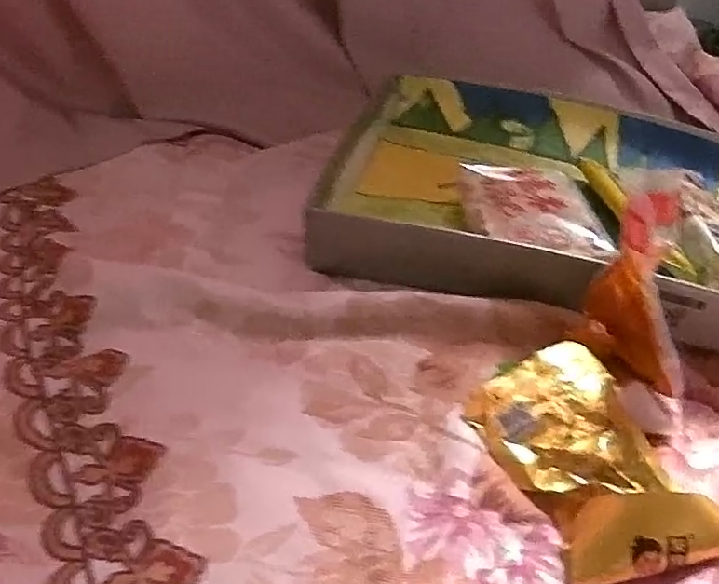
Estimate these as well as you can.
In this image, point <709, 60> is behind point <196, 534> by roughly 40.3 centimeters.
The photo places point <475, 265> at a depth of 32.6 centimeters.
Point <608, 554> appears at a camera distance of 21.1 centimeters.
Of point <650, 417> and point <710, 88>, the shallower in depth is point <650, 417>.
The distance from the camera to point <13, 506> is 21.4 centimeters.
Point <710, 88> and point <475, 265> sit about 44.3 centimeters from each other.
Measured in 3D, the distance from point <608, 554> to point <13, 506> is 20.9 centimeters.
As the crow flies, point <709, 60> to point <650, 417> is 51.9 centimeters.
